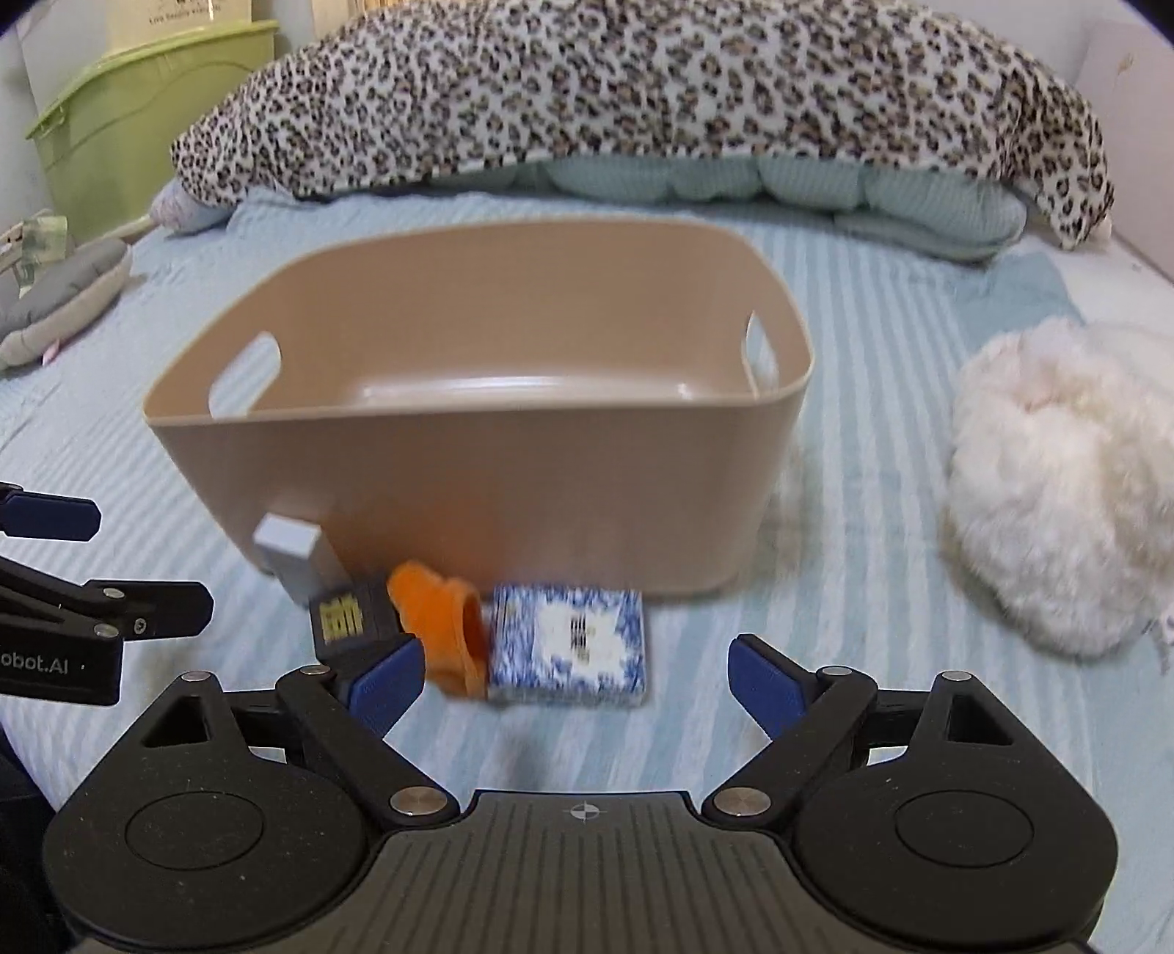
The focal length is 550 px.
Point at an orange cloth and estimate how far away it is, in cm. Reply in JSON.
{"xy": [444, 630], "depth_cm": 19.0}
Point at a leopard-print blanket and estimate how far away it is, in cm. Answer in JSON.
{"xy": [624, 96], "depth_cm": 53.1}
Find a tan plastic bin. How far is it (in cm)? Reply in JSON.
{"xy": [514, 469], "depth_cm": 18.3}
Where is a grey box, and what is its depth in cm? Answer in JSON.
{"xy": [291, 550], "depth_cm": 20.5}
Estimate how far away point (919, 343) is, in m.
0.415
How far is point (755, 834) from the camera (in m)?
0.052
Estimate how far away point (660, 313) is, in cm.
33.5
